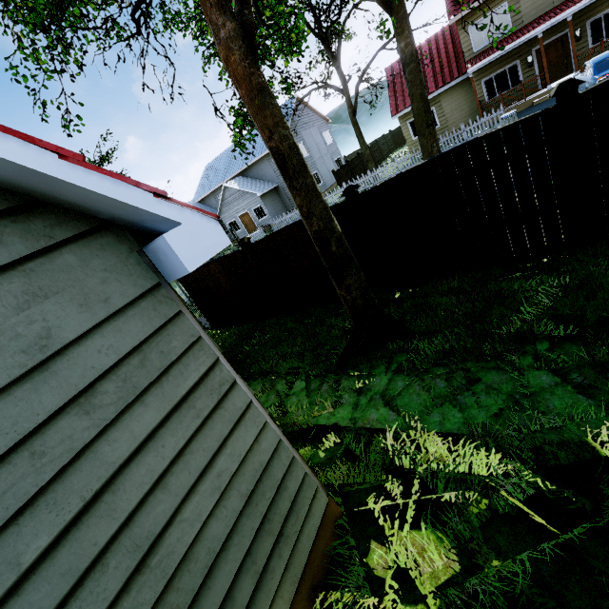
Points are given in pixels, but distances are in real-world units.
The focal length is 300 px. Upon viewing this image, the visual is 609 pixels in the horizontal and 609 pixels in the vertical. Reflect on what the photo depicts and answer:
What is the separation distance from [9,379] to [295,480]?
234 cm

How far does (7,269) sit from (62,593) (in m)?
1.67

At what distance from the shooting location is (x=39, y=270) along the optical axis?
67.5 inches

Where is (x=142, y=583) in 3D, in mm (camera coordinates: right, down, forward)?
(-957, 1648, 1797)

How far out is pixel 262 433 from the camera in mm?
2699

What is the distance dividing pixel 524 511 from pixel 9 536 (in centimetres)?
376

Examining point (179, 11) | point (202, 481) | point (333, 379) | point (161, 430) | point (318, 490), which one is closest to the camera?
point (161, 430)

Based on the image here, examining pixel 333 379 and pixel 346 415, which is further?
pixel 333 379

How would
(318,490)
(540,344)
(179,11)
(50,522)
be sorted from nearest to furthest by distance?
(50,522), (318,490), (540,344), (179,11)

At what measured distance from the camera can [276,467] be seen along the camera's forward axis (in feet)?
9.00

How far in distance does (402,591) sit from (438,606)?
346 millimetres

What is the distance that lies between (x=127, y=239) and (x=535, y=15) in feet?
84.4

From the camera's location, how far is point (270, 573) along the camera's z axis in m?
2.49

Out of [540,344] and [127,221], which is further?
[540,344]

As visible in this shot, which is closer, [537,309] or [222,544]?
[222,544]

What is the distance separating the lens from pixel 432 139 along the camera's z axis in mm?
15891

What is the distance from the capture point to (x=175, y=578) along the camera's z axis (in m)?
1.94

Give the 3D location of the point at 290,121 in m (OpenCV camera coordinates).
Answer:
(-1.29, -17.12, 28.45)

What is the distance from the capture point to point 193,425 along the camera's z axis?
2.21 m

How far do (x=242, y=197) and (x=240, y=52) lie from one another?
90.6 feet

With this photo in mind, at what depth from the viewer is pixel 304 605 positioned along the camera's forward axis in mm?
2721

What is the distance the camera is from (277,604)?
2.49 m

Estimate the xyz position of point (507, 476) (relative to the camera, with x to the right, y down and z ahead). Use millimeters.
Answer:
(2068, 1748, 3100)
